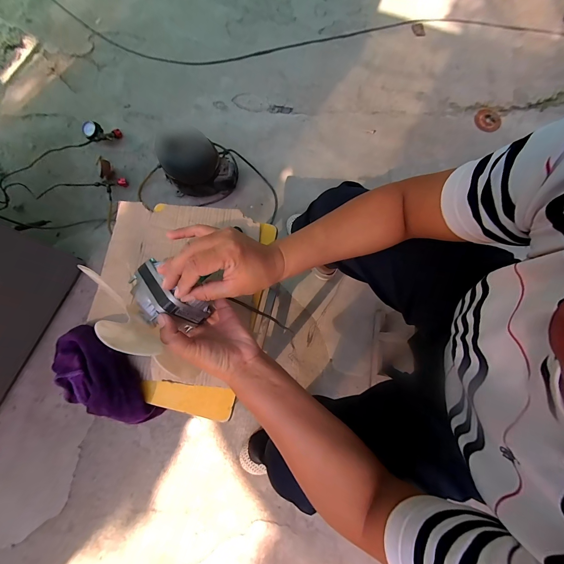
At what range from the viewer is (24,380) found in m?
0.817

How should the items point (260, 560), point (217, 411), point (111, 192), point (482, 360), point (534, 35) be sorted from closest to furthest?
point (482, 360), point (217, 411), point (260, 560), point (111, 192), point (534, 35)

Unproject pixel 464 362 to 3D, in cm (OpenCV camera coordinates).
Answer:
(20.1, 8.9, 29.4)

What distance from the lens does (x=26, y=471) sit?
0.760 metres

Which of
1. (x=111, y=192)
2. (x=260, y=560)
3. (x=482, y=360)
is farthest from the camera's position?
(x=111, y=192)

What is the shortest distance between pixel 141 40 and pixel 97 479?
1.605m

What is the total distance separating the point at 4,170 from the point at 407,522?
154.1 centimetres

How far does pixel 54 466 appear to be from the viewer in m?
0.772

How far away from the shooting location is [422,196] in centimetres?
33.2

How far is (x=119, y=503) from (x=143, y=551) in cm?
13.9

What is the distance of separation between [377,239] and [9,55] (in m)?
1.706

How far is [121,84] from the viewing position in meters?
1.085

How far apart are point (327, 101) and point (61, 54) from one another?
1.120 metres

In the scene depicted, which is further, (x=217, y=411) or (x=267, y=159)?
(x=267, y=159)

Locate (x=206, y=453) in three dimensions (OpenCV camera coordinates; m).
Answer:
(-0.222, 0.501, 0.781)

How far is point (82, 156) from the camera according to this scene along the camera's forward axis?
1.031 meters

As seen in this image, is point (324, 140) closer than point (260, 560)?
No

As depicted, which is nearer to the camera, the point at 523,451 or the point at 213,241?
the point at 523,451

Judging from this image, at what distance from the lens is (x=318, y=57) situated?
106.6 centimetres

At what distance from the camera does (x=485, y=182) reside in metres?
0.248

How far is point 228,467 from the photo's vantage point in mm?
777

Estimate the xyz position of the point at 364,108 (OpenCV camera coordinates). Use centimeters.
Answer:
(32.7, -68.4, 105.5)

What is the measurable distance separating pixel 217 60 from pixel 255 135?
44.0 cm
